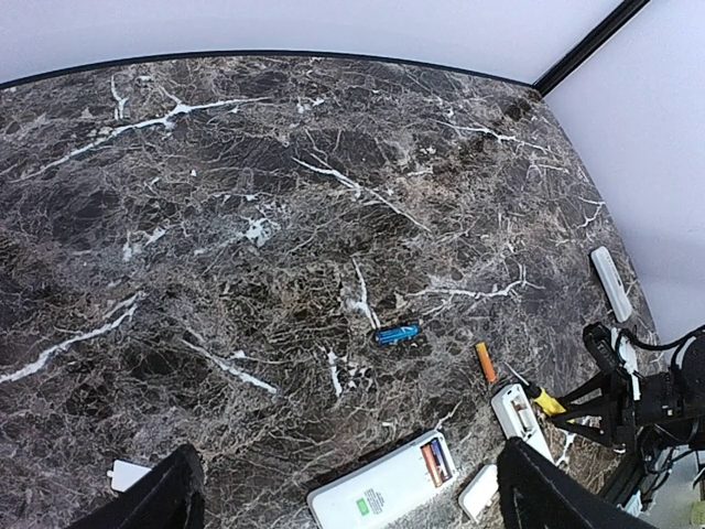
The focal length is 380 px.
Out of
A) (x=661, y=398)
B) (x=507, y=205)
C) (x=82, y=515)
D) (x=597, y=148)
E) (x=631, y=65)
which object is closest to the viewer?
(x=82, y=515)

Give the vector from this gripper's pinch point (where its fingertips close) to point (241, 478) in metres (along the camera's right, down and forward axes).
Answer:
(-0.081, 0.110, 0.160)

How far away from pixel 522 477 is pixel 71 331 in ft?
1.00

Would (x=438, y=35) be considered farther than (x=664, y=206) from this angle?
No

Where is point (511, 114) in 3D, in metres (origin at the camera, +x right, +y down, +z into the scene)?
(0.310, -0.279, 0.610)

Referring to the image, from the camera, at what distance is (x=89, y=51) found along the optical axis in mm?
324

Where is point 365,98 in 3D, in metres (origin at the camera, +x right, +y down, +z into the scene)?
(0.029, -0.217, 0.460)

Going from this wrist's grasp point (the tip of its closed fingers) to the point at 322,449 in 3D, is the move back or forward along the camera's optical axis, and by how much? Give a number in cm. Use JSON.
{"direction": "forward", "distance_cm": 19.3}

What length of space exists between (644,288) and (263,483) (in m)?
0.83

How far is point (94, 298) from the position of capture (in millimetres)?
257

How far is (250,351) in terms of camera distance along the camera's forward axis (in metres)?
0.29

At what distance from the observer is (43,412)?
209 mm

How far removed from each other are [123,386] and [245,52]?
1.336 ft

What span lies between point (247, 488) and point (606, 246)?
69.0 centimetres

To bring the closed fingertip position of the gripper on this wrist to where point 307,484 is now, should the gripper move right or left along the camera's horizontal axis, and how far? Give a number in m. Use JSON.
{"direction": "left", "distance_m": 0.031}

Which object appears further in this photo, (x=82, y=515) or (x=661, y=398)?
(x=661, y=398)

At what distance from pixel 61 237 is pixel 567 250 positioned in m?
0.65

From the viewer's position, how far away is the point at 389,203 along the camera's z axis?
407 mm

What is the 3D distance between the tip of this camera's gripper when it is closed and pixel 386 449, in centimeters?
24.1

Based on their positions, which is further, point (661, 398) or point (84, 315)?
point (661, 398)

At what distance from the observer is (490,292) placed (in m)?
0.42

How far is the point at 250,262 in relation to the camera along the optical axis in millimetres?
322

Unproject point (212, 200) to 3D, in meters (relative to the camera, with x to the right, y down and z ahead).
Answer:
(-0.120, -0.060, 0.329)

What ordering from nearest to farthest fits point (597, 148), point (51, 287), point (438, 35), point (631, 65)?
point (51, 287)
point (438, 35)
point (631, 65)
point (597, 148)

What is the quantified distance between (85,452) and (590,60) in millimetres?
1064

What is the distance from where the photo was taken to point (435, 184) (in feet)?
1.47

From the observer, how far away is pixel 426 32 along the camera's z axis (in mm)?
514
